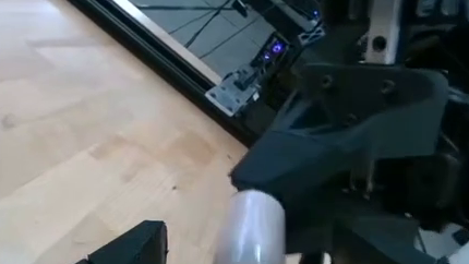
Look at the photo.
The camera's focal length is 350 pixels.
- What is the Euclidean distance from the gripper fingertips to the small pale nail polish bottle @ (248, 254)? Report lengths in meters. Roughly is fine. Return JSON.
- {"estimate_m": 0.02}
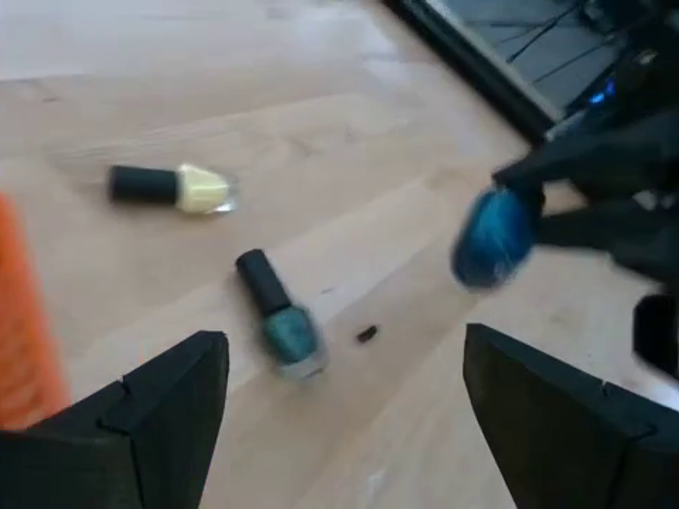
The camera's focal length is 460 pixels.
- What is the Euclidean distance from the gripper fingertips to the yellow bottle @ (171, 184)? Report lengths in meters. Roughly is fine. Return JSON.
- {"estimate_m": 0.14}
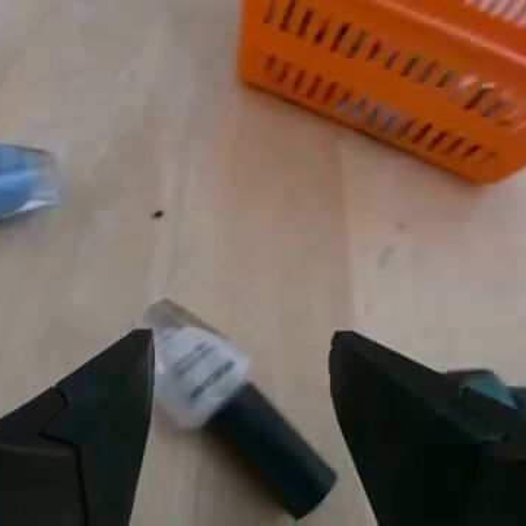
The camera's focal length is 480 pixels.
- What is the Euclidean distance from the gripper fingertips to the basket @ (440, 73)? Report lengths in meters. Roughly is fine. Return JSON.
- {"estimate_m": 0.14}
